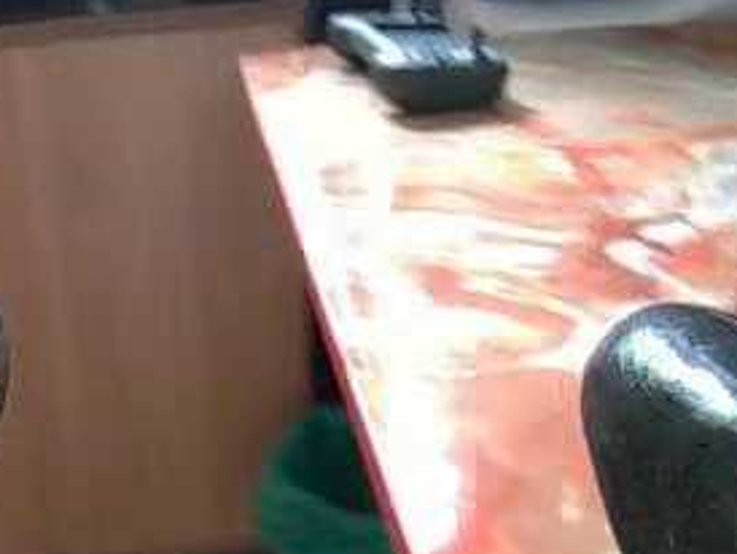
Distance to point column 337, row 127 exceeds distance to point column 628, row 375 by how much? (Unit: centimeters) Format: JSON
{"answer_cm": 60.2}
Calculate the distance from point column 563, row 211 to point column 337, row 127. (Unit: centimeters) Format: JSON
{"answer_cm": 20.3}
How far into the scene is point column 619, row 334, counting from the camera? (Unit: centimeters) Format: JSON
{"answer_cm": 10.5}
